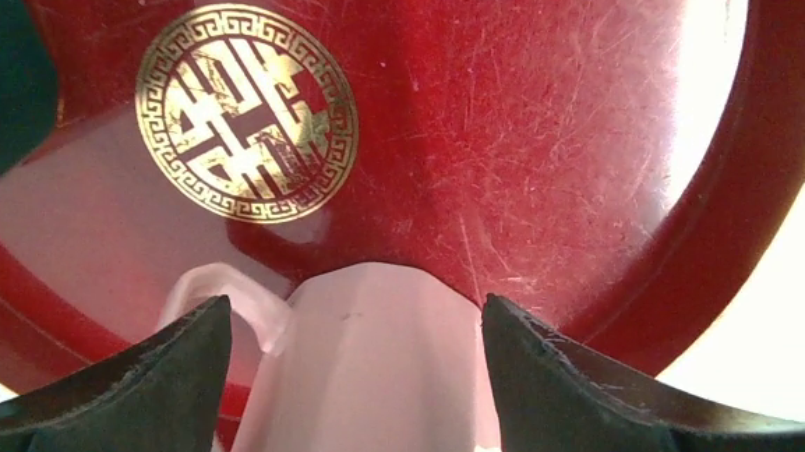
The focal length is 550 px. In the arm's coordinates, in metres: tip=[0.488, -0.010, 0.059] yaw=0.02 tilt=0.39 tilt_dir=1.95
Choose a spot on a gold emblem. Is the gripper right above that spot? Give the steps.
Gold emblem: pixel (249, 119)
Going straight down, the gripper lands at: (375, 234)
Offset right in the image ≈ -0.039 m
Offset up in the image ≈ 0.040 m
Image right, in the arm's axes = (cos(yaw), sin(yaw)) = (cos(0.02), sin(0.02)) = (1.000, 0.020)
Image up, in the arm's axes = (-sin(yaw), cos(yaw)) = (-0.020, 1.000)
Move = offset right × image right + offset up × image up = -0.039 × (1.000, 0.020) + 0.040 × (-0.020, 1.000) = (-0.040, 0.039) m
New position = tip + move = (0.488, -0.010) + (-0.040, 0.039) = (0.448, 0.029) m
Length of the move = √((-0.040)² + 0.039²) = 0.056 m
Lined up (within 0.02 m)? 0.056 ≥ 0.02, so no
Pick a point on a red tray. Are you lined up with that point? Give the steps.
Red tray: pixel (576, 77)
Going straight down, the gripper lands at: (375, 234)
Offset right in the image ≈ 0.056 m
Offset up in the image ≈ 0.055 m
Image right, in the arm's axes = (cos(yaw), sin(yaw)) = (cos(0.02), sin(0.02)) = (1.000, 0.020)
Image up, in the arm's axes = (-sin(yaw), cos(yaw)) = (-0.020, 1.000)
Move = offset right × image right + offset up × image up = 0.056 × (1.000, 0.020) + 0.055 × (-0.020, 1.000) = (0.055, 0.056) m
New position = tip + move = (0.488, -0.010) + (0.055, 0.056) = (0.543, 0.046) m
Length of the move = √(0.055² + 0.056²) = 0.078 m
Lined up (within 0.02 m)? 0.078 ≥ 0.02, so no
